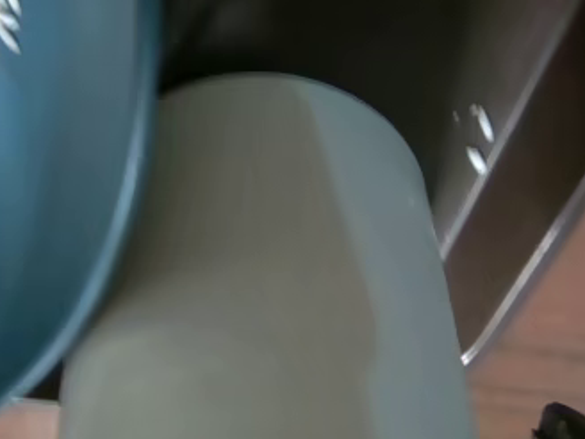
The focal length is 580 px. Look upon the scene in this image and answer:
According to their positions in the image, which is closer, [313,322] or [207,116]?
[313,322]

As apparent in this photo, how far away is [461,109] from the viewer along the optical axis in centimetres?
11.9

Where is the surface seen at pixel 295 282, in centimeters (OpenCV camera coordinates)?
(0.0, 0.8, 7.6)

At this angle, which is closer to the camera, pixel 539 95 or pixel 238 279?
pixel 238 279

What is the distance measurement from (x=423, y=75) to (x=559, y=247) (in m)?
0.059

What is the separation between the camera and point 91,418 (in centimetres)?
7.2

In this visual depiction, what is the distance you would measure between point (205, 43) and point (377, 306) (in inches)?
2.30

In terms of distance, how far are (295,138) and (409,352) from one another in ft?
0.122

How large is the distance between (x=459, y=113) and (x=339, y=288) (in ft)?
0.190

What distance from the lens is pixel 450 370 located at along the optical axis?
84 millimetres

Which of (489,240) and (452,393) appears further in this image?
(489,240)

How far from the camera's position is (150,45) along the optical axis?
0.196ft

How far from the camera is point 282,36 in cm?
10.7

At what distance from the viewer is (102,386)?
0.073m

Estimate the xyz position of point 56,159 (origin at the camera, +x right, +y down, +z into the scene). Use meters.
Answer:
(-0.039, -0.010, 0.093)

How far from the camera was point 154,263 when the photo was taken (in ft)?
0.264

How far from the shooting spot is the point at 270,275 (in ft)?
0.251

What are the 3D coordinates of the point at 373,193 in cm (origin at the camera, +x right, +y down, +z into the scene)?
(1.2, -0.4, 9.3)

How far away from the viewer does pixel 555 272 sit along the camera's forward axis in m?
0.151

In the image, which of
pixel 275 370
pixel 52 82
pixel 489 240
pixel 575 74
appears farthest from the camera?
pixel 489 240

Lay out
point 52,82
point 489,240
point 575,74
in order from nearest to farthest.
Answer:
point 52,82
point 575,74
point 489,240

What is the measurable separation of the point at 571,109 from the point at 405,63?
35 mm

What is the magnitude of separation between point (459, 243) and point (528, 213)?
1.6 centimetres
